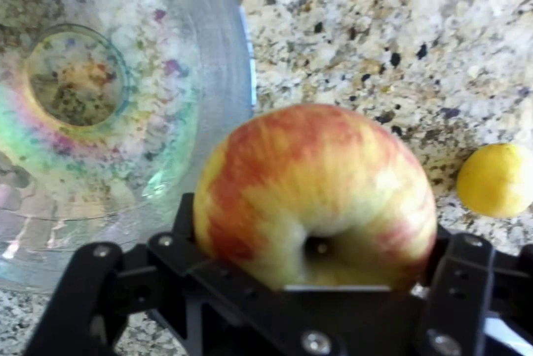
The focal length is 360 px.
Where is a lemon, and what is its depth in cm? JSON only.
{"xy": [499, 173], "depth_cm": 28.9}
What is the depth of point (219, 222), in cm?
11.0
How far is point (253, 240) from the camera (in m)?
0.106
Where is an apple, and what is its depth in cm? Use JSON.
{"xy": [313, 178], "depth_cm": 10.0}
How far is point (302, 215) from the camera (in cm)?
10.4
